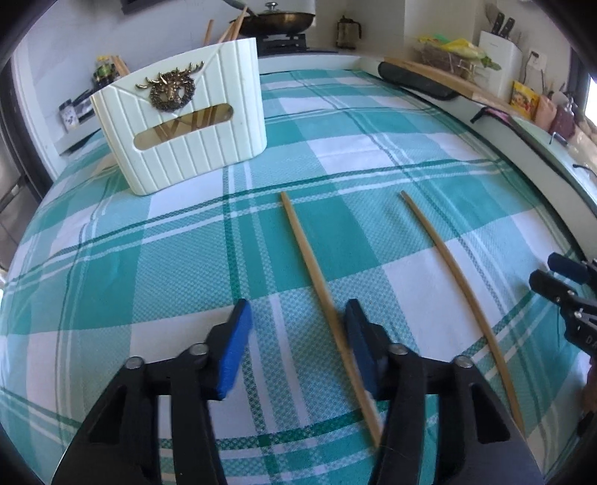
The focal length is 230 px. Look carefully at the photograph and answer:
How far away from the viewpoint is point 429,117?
0.991 ft

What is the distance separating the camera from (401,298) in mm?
124

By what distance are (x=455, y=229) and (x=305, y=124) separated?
217 mm

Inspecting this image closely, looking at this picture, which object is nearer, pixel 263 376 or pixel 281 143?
pixel 263 376

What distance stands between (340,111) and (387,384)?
34.3cm

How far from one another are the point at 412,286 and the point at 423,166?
150 millimetres

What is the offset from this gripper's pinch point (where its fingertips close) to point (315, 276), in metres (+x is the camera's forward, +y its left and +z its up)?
(0.002, -0.011, 0.018)

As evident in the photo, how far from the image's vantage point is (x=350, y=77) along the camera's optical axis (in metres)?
0.47

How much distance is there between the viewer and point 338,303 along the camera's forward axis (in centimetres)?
12.5

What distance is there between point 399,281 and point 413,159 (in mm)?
156

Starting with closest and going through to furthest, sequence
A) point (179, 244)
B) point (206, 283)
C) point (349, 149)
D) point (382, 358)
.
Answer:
point (382, 358) < point (206, 283) < point (179, 244) < point (349, 149)

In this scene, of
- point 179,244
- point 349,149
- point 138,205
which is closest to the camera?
point 179,244

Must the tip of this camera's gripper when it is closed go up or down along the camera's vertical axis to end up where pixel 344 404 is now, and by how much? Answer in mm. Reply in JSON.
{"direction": "down", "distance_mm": 41}

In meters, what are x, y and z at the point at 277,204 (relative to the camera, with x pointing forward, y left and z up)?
(0.175, 0.015, 0.033)

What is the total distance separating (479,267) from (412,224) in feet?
0.21

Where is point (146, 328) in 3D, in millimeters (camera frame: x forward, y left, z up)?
(116, 95, -51)

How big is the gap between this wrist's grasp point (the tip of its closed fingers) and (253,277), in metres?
0.03

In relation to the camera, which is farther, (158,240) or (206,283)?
(158,240)

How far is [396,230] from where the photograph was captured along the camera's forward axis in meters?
0.16

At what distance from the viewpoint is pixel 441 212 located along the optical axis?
6.56 inches

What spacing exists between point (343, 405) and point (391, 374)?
0.04 meters

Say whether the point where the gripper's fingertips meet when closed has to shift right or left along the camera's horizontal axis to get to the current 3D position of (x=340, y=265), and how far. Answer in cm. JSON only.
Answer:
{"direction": "right", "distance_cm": 2.8}

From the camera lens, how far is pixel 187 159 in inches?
7.43

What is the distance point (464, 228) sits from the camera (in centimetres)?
15.5

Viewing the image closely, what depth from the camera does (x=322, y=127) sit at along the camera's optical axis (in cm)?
26.2

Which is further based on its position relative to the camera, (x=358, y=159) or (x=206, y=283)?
(x=358, y=159)

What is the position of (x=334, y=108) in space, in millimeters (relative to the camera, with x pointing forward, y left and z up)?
(309, -59, 216)
